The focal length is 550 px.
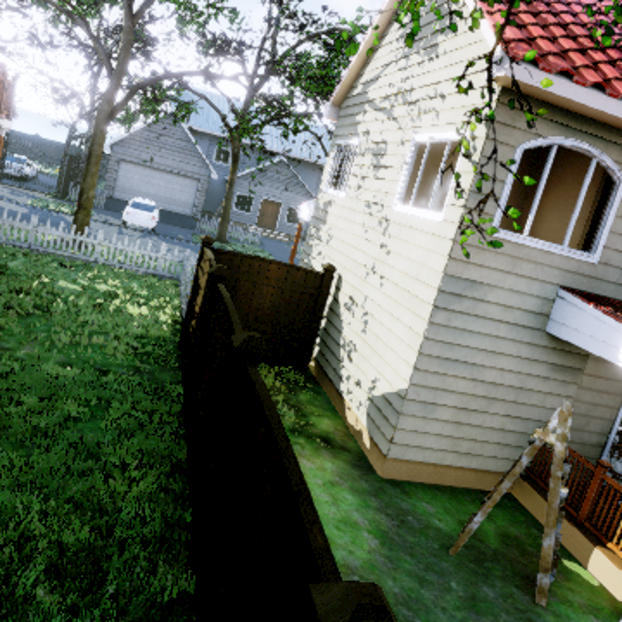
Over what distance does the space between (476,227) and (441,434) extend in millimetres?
3472

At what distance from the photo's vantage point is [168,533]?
6.14 m

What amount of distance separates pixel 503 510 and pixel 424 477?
1.31 metres

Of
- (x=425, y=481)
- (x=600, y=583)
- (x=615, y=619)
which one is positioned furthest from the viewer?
(x=425, y=481)

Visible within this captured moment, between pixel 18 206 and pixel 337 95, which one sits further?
pixel 18 206

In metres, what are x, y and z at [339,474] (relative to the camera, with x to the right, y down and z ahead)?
(0.44, 2.49, 8.59)

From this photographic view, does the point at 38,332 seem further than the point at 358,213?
No

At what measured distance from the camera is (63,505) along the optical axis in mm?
5969

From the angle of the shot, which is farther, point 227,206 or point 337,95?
point 227,206

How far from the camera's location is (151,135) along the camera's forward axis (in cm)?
3316

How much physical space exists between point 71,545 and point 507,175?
7106mm

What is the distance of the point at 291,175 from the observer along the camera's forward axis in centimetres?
4080

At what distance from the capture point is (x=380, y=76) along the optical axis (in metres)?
12.3

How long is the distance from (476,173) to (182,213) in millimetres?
29722

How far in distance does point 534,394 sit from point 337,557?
175 inches

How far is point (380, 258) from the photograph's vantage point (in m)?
10.4

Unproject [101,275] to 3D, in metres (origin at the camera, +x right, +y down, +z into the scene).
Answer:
(-6.36, -1.11, 16.66)

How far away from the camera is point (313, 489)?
26.1 feet

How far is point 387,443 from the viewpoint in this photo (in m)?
8.80

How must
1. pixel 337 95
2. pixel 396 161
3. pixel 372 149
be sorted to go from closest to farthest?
pixel 396 161
pixel 372 149
pixel 337 95

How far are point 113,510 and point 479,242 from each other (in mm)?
5636

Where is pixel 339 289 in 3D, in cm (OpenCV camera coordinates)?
(63, -51, 1228)

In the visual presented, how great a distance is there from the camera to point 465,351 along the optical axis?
858cm
